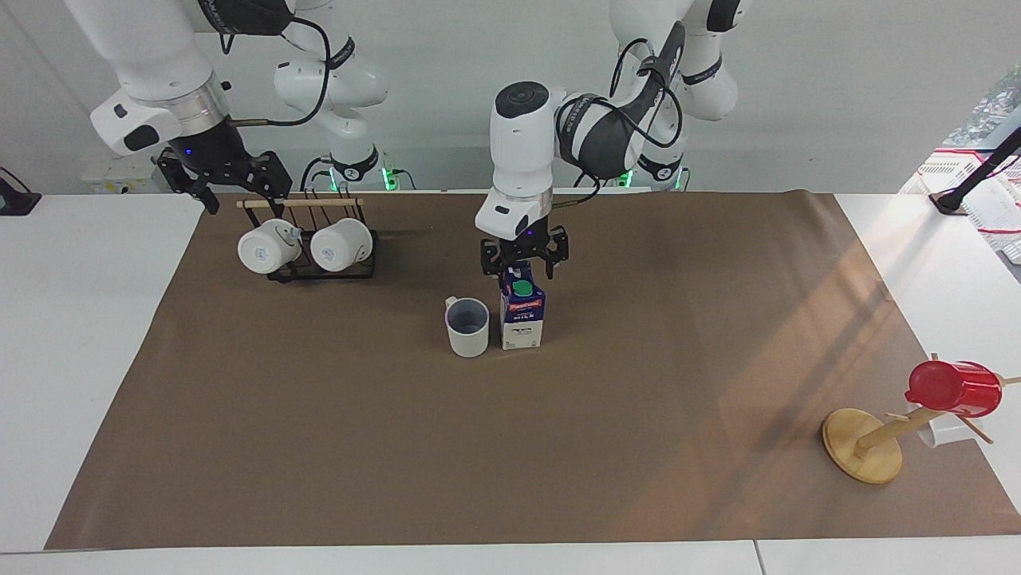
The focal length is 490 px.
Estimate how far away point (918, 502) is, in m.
0.84
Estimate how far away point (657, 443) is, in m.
0.88
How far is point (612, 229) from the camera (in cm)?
118.4
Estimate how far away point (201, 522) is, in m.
0.79
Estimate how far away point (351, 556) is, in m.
0.77
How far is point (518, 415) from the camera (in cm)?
90.6
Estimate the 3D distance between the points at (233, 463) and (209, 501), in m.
0.07
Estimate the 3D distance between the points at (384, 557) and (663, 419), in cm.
53.2
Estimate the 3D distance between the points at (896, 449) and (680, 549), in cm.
45.0
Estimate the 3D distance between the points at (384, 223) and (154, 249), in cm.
51.6
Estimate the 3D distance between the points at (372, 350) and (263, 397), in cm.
21.3
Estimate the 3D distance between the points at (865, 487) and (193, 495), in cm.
113.9
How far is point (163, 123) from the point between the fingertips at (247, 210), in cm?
19.8
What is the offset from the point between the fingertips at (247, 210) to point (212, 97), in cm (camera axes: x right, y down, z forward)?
5.1, -9.6, -16.6
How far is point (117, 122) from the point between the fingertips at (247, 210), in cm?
20.7
